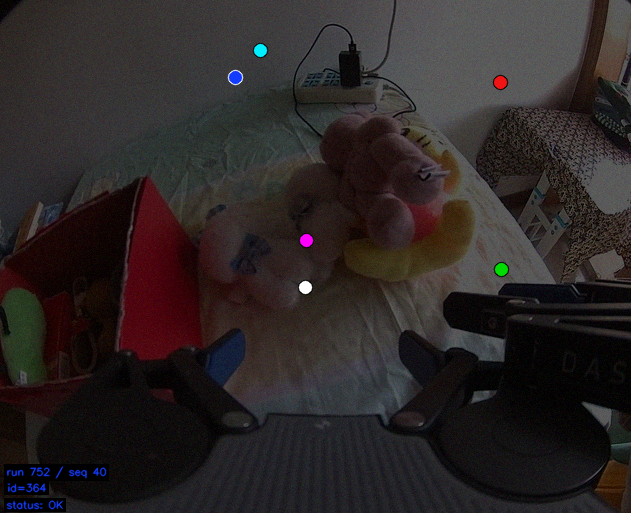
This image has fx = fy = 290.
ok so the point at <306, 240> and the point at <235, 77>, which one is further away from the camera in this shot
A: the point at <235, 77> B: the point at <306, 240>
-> A: the point at <235, 77>
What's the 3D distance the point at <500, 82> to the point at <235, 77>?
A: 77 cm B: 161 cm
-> A: 77 cm
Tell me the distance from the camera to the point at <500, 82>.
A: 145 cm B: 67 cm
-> B: 67 cm
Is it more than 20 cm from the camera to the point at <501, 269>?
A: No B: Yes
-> B: Yes
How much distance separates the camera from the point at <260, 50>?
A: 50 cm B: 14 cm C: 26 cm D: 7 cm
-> A: 50 cm
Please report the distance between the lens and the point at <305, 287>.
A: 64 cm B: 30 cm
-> B: 30 cm
